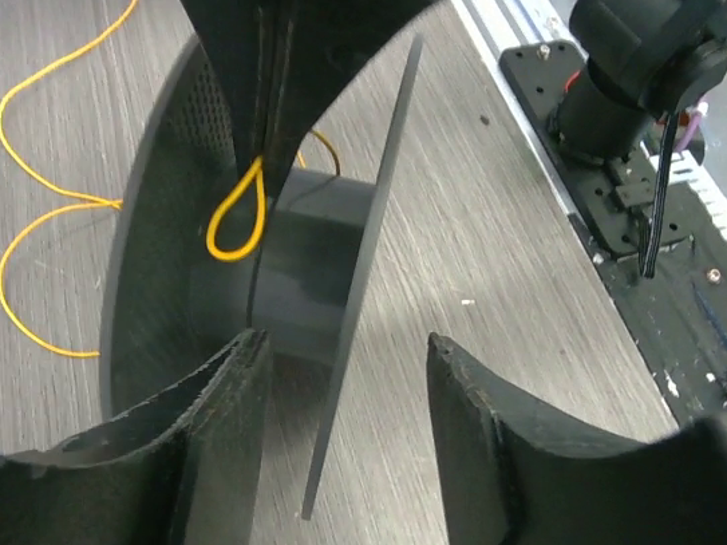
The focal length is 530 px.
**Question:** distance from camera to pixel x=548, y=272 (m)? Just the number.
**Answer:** 0.358

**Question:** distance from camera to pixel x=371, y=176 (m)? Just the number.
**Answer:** 0.380

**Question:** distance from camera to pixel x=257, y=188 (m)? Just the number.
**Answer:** 0.158

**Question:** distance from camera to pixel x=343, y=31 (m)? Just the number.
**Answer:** 0.099

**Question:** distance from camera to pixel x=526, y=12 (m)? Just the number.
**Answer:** 0.474

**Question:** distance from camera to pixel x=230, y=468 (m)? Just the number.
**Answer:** 0.097

